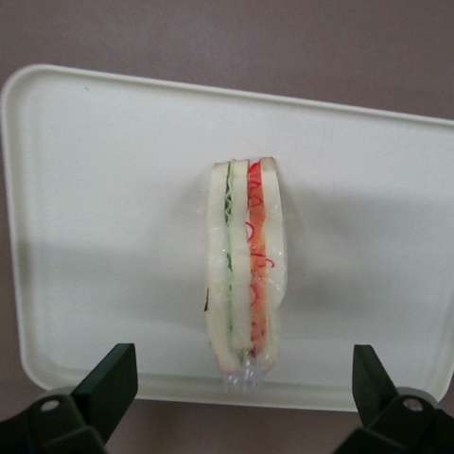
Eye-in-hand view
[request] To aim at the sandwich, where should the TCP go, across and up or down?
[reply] left: 1 centimetre and up: 2 centimetres
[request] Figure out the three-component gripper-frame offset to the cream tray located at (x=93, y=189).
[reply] left: 13 centimetres, up: 6 centimetres and forward: 13 centimetres
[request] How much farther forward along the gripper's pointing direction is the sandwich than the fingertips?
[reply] around 8 centimetres
